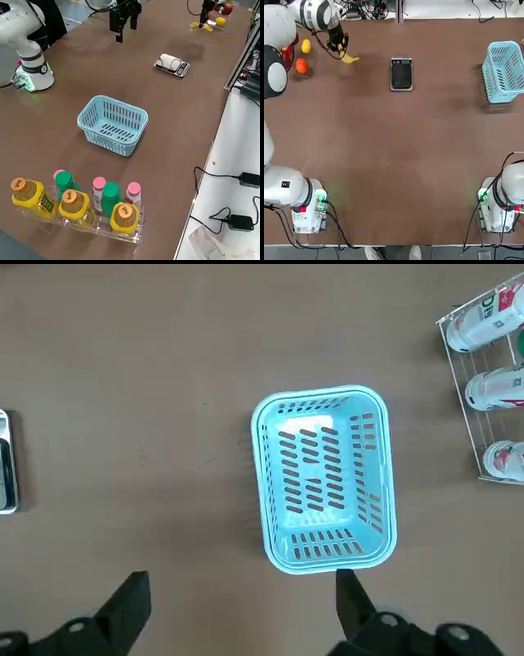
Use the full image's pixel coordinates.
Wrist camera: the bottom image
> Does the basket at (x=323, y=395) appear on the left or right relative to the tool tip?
The answer is right.
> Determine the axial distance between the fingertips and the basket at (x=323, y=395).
319 mm forward.
